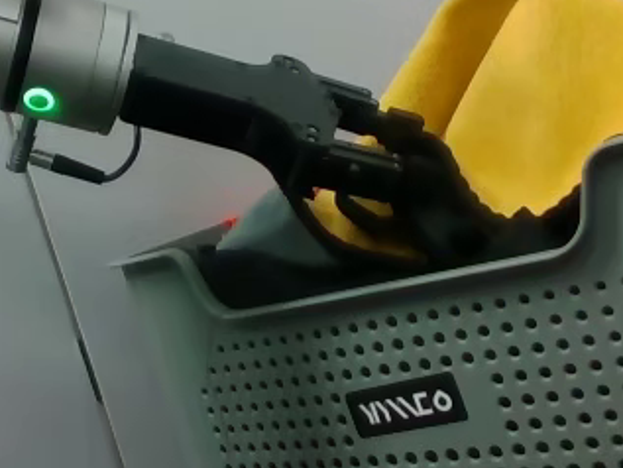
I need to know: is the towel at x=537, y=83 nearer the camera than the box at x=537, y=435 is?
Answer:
No
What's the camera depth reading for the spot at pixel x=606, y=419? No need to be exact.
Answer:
477mm
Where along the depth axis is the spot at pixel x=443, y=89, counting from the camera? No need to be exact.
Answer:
663mm
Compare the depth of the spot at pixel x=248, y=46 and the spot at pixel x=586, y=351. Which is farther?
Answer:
The spot at pixel x=248, y=46
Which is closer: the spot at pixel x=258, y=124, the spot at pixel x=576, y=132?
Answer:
The spot at pixel x=258, y=124
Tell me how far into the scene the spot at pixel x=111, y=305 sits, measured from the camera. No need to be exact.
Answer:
734mm
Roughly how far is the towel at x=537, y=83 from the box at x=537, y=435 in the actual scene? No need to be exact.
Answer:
186mm
